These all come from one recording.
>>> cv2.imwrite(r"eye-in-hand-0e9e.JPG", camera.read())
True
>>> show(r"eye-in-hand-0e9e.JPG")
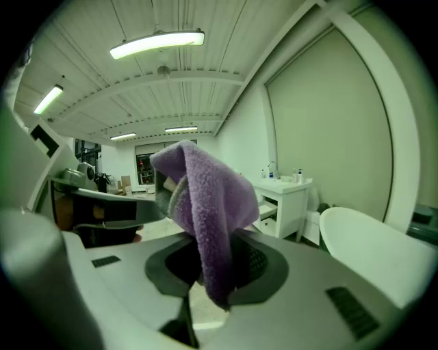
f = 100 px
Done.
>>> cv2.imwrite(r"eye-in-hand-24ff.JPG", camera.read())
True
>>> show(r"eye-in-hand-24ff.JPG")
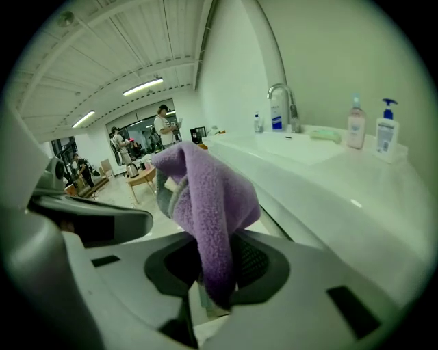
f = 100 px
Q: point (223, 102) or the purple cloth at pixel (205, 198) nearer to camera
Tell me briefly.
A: The purple cloth at pixel (205, 198), it seems.
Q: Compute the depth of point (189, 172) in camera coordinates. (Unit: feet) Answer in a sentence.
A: The depth is 0.3 feet.
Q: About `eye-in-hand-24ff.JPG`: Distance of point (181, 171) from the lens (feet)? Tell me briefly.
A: 0.3 feet or so.
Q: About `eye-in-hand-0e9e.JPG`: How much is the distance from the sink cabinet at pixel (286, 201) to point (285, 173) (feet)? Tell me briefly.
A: ~2.7 feet
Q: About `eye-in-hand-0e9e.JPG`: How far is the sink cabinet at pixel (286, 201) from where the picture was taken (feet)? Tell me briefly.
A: 2.8 feet from the camera.
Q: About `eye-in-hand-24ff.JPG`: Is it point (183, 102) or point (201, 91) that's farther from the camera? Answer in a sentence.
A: That would be point (183, 102).
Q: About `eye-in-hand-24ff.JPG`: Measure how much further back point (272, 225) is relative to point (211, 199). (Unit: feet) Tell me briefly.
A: Looks like 0.6 feet.
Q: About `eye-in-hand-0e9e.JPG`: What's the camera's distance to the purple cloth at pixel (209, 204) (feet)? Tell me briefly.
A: Estimated at 0.2 feet.
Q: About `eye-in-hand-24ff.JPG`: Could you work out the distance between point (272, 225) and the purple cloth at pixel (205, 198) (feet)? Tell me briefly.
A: 0.9 feet or so.
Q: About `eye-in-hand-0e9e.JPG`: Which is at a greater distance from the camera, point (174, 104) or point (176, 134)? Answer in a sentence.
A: Point (176, 134) is the more distant one.
